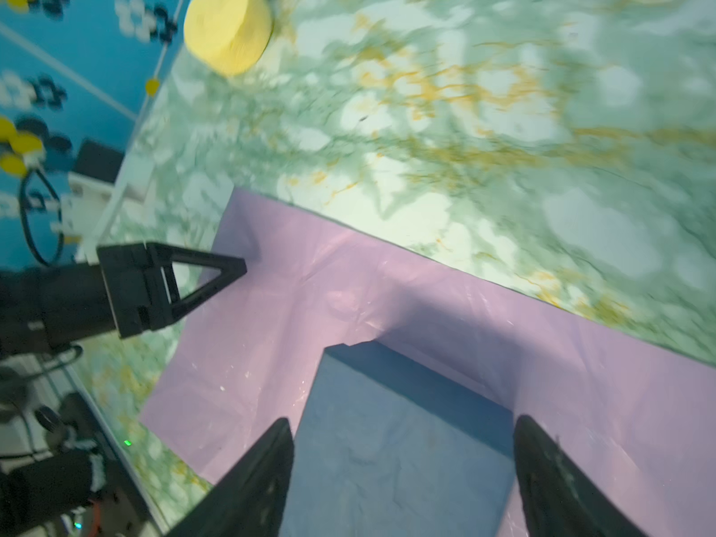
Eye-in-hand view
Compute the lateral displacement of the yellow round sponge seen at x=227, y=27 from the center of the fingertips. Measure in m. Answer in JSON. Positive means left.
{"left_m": 0.191}

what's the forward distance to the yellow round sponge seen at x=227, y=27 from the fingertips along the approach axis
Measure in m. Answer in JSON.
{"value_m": 0.348}

